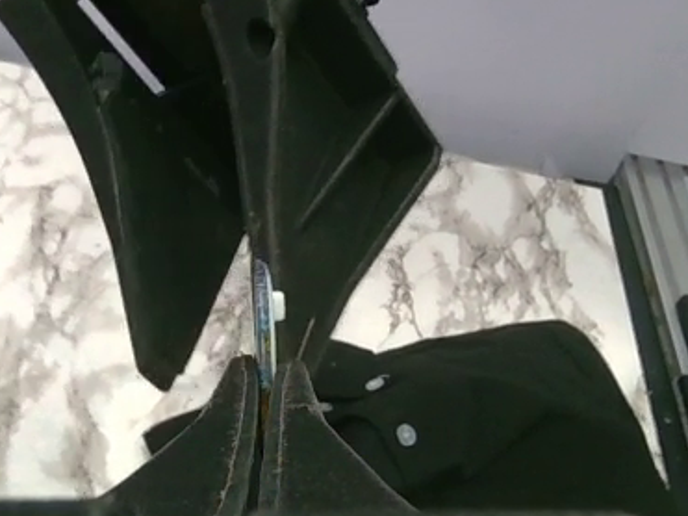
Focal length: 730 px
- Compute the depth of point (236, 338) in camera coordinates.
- approx. 54 centimetres
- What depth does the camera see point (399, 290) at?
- approx. 61 centimetres
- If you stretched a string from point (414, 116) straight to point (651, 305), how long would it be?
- approx. 55 centimetres
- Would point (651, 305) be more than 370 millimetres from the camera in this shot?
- yes
